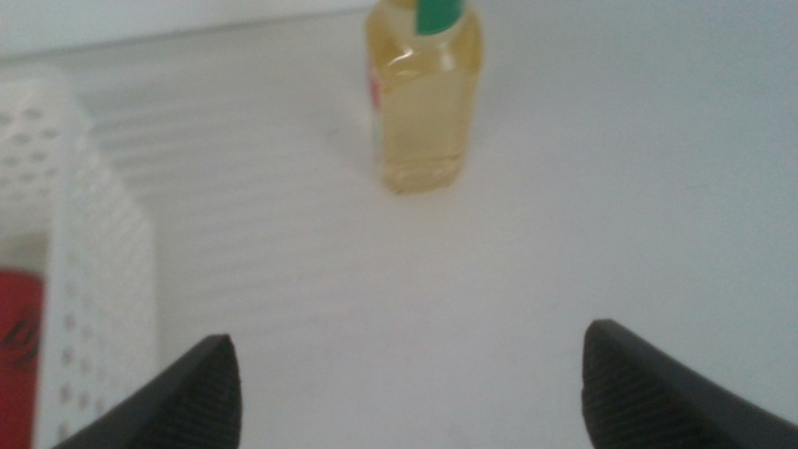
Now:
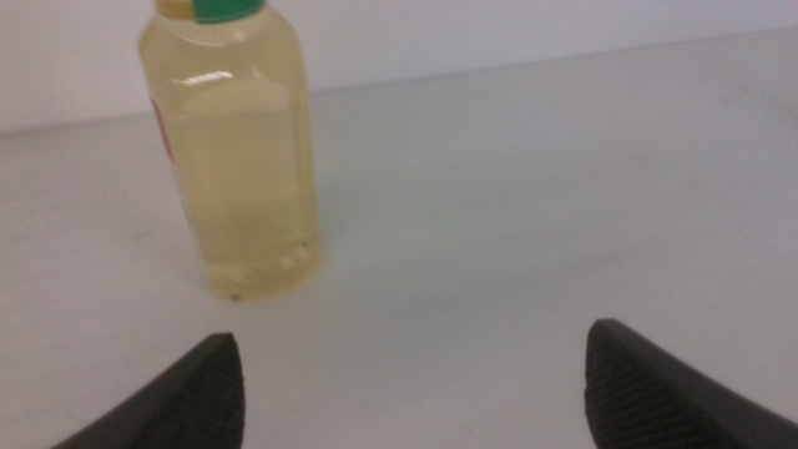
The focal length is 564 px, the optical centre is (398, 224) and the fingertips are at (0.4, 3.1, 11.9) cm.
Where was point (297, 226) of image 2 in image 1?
[450, 147]
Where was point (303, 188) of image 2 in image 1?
[460, 127]
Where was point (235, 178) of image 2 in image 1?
[416, 123]
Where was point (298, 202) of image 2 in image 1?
[455, 134]
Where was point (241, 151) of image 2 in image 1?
[425, 108]
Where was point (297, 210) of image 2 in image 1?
[452, 138]
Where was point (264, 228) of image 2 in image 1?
[428, 150]
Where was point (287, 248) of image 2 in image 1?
[440, 161]
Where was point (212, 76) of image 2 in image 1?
[419, 70]
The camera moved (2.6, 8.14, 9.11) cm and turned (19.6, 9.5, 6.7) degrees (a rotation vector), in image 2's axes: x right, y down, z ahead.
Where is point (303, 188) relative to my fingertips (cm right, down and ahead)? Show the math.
Match in image 1: (460, 127)
Lens distortion: small
Without the rotation = (460, 127) rotated by (-19.6, -9.5, -6.7) degrees = (365, 321)
Parallax in y = 321 − 188 = 133 px
Pixels from centre = 321 − 224 = 97 px
Depth = (focal length × move down − pixels from centre × move ahead) ÷ parallax = (564 × 8.14 − 97 × 9.11) ÷ 133 = (4590.96 − 883.67) ÷ 133 = 3707.29 ÷ 133 = 27.9 cm
Right of the camera = (x − centre x) × depth ÷ focal length = (303 − 398) × 27.9 ÷ 564 = -4.7 cm
Down from the camera = (y − centre y) × depth ÷ focal length = (188 − 224) × 27.9 ÷ 564 = -1.8 cm
Offset = (right, down, depth) − fingertips = (-4.7, -1.8, 27.9) − (0.4, 3.1, 11.9) = (-5.1, -4.9, 16.0) cm
Would the fingertips close on that exact spot? no
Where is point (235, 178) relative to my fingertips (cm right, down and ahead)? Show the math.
Match in image 1: (416, 123)
Lens distortion: small
Without the rotation = (416, 123) rotated by (-19.6, -9.5, -6.7) degrees = (321, 322)
Parallax in y = 322 − 178 = 144 px
Pixels from centre = 322 − 224 = 98 px
Depth = (focal length × move down − pixels from centre × move ahead) ÷ parallax = (564 × 8.14 − 98 × 9.11) ÷ 144 = (4590.96 − 892.78) ÷ 144 = 3698.18 ÷ 144 = 25.7 cm
Right of the camera = (x − centre x) × depth ÷ focal length = (235 − 398) × 25.7 ÷ 564 = -7.4 cm
Down from the camera = (y − centre y) × depth ÷ focal length = (178 − 224) × 25.7 ÷ 564 = -2.1 cm
Offset = (right, down, depth) − fingertips = (-7.4, -2.1, 25.7) − (0.4, 3.1, 11.9) = (-7.8, -5.2, 13.8) cm
Would the fingertips close on that exact spot? no
